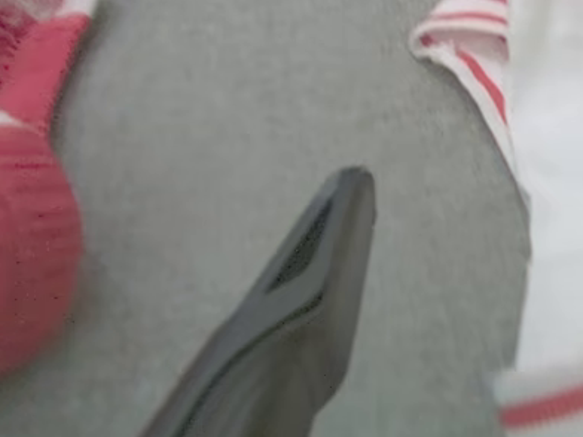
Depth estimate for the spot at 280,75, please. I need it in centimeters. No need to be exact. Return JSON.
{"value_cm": 21}

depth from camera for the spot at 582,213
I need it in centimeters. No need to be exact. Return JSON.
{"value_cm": 14}

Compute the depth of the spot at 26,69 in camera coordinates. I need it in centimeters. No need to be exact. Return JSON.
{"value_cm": 22}

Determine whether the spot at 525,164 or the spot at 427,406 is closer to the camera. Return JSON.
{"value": "spot at 427,406"}

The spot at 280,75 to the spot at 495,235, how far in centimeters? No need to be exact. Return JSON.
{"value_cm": 8}

